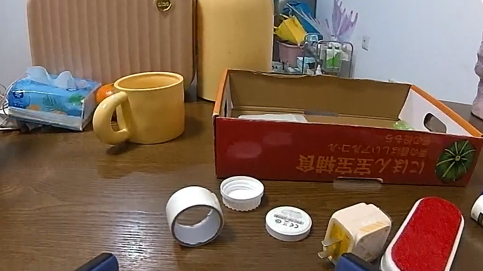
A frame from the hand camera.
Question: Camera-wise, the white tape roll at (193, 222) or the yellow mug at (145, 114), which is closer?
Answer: the white tape roll

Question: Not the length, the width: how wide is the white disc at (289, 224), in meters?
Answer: approx. 0.041m

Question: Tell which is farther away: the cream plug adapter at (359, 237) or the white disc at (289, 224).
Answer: the white disc

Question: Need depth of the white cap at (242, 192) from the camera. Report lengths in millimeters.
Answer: approx. 321mm

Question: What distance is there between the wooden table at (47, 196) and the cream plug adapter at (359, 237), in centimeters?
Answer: approx. 30.4cm

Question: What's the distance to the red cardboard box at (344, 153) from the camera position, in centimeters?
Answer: approx. 34.2cm

